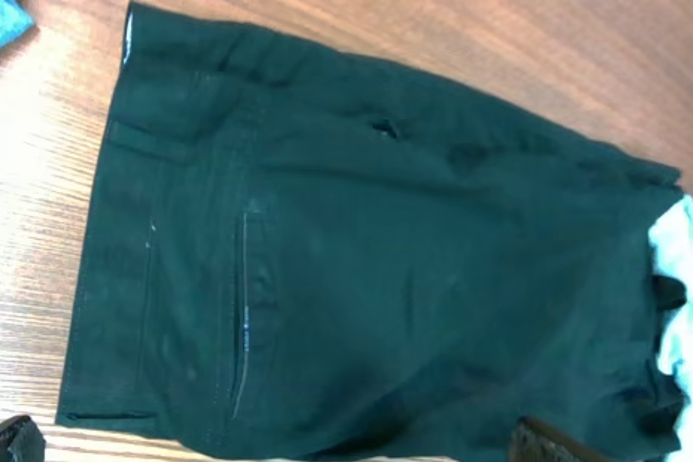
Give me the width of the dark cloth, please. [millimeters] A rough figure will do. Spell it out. Two hundred seventy-three millimetres.
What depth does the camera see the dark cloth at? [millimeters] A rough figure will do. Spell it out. Three hundred twenty-four millimetres.
